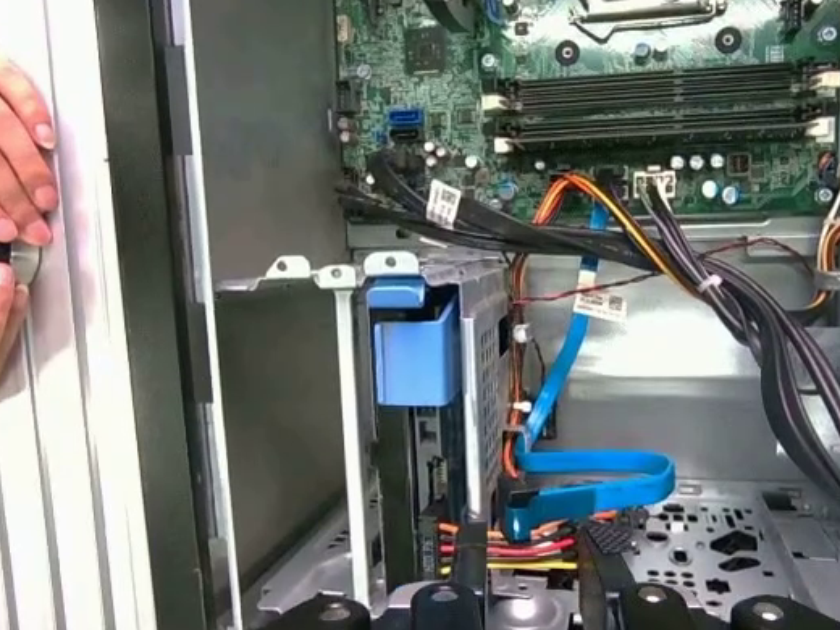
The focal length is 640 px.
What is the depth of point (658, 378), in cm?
34.2
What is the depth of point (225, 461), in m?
0.203
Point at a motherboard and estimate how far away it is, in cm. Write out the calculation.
Pixel: (634, 47)
Edges: (340, 63), (839, 63)
Size in pixels = 839 − 340 = 499 px
Physical size ≈ 24.1 cm
Depth = focal length × physical size / size in pixels = 640 × 24.1 / 499 = 30.9 cm
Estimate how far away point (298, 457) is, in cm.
29.2
